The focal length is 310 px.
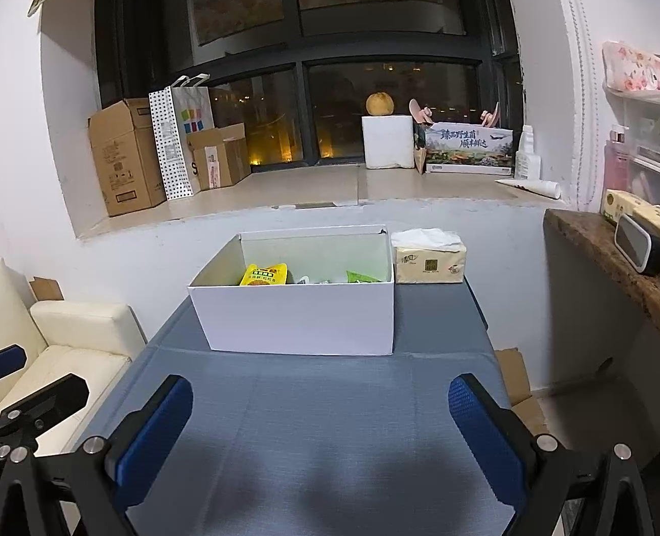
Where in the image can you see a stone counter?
(628, 272)

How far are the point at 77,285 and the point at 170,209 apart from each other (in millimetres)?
500

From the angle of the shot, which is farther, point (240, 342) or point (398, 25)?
point (398, 25)

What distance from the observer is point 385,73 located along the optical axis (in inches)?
39.26

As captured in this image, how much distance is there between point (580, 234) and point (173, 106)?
45.42 inches

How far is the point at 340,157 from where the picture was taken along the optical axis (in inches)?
45.97

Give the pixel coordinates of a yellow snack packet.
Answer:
(264, 276)

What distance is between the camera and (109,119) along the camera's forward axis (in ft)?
2.50

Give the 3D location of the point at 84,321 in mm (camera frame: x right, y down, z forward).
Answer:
(-836, 168, 815)

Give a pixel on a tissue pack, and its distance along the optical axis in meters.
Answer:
[428,256], 0.552 meters

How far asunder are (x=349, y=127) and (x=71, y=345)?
1392 mm

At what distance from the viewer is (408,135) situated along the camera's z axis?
921mm

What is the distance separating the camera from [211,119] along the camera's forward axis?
3.599ft

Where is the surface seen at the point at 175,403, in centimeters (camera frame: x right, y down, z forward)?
(-5.2, 4.5, 8.9)

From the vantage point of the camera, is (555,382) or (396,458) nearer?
(396,458)

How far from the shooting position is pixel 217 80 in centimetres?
101.7

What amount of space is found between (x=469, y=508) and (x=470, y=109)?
124.3 cm

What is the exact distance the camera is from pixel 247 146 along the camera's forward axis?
1.18 meters

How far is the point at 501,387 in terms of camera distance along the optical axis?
1.126 ft

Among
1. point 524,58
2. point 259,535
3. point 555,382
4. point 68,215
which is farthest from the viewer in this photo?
point 555,382

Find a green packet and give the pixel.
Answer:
(360,277)
